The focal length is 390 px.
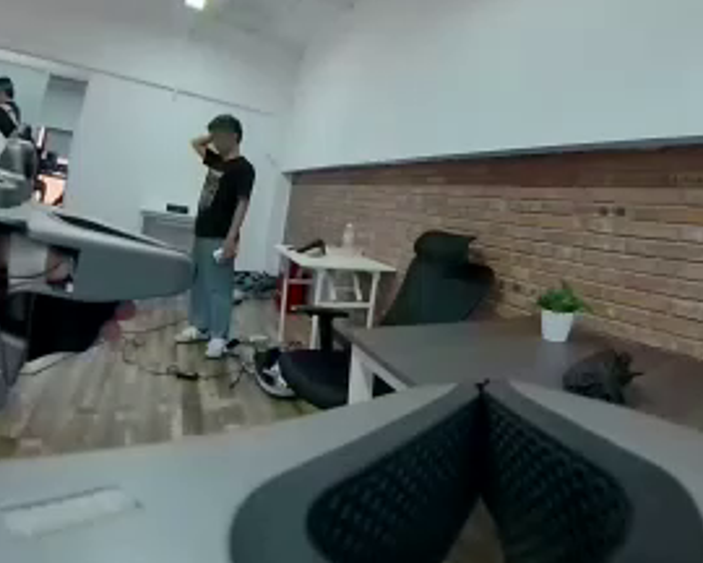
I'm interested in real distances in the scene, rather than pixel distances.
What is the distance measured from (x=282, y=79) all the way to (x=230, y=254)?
3069 mm

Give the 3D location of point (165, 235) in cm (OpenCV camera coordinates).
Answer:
(-203.0, -42.3, 434.6)

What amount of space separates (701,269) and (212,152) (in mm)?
2738

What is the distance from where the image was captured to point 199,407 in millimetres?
1989

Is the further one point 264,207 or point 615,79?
point 264,207

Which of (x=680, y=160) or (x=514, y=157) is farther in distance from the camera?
(x=514, y=157)

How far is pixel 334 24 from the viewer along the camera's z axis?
3.774 m

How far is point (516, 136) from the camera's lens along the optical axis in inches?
53.22

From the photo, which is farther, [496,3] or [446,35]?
[446,35]

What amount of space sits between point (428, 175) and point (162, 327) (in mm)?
2203

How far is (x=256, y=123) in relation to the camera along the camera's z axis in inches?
182.80

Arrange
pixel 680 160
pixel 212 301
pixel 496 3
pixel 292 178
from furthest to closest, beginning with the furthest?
pixel 292 178 > pixel 212 301 > pixel 496 3 > pixel 680 160

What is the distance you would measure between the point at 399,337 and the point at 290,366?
1.995 feet

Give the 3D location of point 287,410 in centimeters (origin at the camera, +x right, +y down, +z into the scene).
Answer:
(-32.5, 63.3, 203.4)

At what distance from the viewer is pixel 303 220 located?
4.295 metres

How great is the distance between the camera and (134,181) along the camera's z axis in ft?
14.156

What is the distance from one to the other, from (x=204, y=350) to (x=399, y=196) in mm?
1608

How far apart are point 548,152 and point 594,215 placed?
1.092 feet

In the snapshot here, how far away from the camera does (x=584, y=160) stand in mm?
1203

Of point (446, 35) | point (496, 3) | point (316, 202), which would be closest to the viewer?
point (496, 3)

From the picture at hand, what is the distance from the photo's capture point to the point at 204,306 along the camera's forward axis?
270.9 cm

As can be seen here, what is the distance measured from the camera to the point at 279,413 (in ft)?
6.587

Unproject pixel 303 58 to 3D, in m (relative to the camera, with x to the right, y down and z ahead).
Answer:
(-0.762, -2.786, 4.652)
